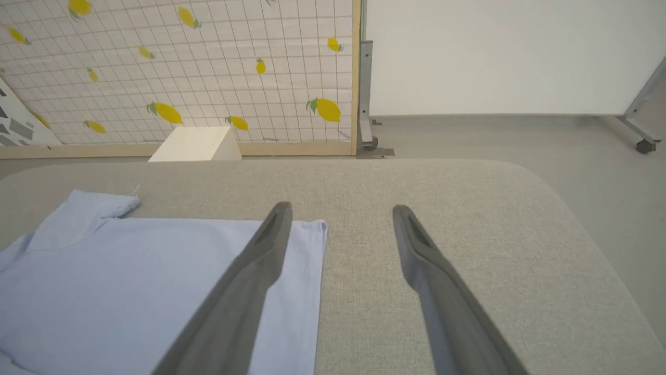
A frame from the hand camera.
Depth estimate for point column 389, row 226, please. approx. 0.333 m
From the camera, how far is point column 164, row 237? approx. 0.329 m
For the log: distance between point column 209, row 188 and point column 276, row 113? approx. 0.522 m
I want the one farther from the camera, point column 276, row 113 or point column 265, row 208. point column 276, row 113
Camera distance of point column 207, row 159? approx. 0.789 m
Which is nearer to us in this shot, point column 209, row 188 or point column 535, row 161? point column 209, row 188
